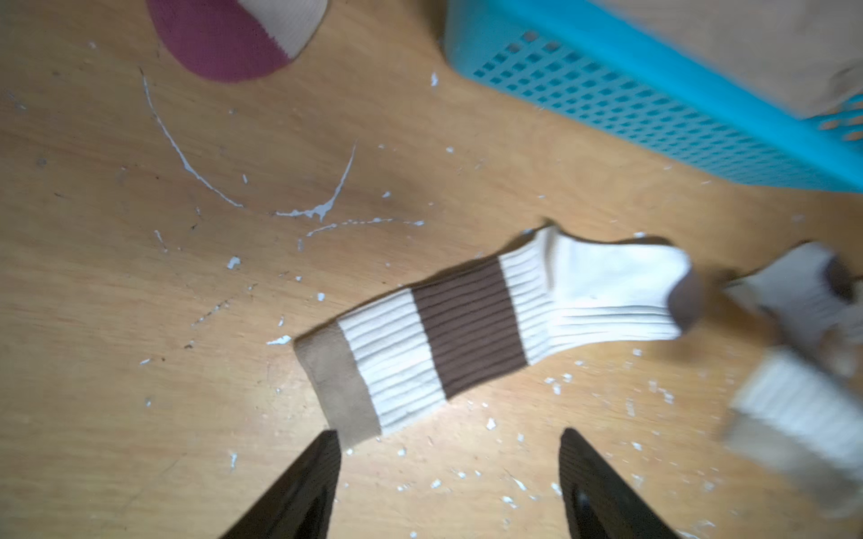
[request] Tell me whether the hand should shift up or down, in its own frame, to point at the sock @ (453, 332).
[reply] down
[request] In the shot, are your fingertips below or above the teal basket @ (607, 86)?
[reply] below
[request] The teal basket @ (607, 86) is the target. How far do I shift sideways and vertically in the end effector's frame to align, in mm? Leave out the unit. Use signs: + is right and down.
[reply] 76, -96
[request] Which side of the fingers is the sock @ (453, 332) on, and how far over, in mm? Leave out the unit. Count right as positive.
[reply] 10
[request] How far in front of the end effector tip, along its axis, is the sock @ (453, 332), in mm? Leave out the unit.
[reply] 97
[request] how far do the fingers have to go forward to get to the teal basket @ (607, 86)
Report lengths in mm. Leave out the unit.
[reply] 94
